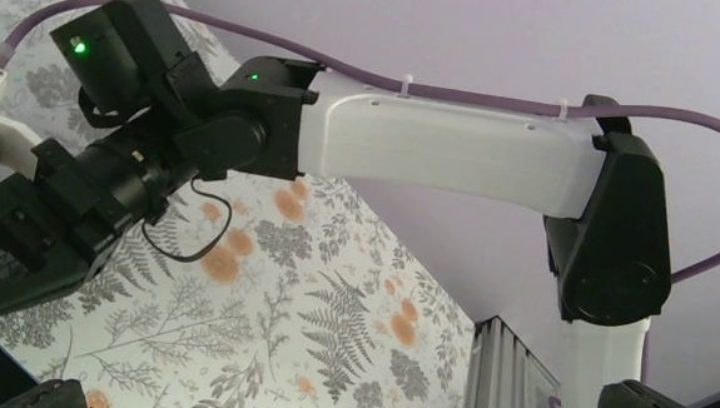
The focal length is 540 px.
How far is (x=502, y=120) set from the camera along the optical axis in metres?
0.328

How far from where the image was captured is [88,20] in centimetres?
31.6

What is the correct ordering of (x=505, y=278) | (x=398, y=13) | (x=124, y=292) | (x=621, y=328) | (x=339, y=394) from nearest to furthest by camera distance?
(x=621, y=328) < (x=124, y=292) < (x=339, y=394) < (x=398, y=13) < (x=505, y=278)

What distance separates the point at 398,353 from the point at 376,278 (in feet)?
0.316

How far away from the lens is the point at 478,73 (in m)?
0.701

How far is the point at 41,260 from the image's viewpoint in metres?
0.290

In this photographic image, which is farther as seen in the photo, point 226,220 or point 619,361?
point 226,220

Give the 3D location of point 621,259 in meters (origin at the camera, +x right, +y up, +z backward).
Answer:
(0.158, -0.034, -0.334)

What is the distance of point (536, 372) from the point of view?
0.828m

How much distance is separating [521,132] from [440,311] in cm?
44.2

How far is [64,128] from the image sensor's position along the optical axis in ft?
1.426

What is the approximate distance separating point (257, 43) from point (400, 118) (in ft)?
1.568

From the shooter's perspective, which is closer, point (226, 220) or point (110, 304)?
point (110, 304)

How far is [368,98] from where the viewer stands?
331 millimetres

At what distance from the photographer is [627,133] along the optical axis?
351mm

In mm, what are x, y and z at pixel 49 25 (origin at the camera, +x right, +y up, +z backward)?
(-290, 167, -491)

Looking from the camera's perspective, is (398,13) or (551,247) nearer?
(551,247)

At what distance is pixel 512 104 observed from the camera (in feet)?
1.133

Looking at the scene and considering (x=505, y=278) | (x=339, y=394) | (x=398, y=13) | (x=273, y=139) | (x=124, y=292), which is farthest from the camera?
(x=505, y=278)

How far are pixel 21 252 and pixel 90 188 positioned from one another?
0.057 metres

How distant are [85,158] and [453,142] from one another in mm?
222

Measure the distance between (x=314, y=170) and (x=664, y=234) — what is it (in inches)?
8.30

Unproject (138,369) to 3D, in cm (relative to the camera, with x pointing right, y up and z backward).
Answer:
(-15.2, -11.4, -36.2)
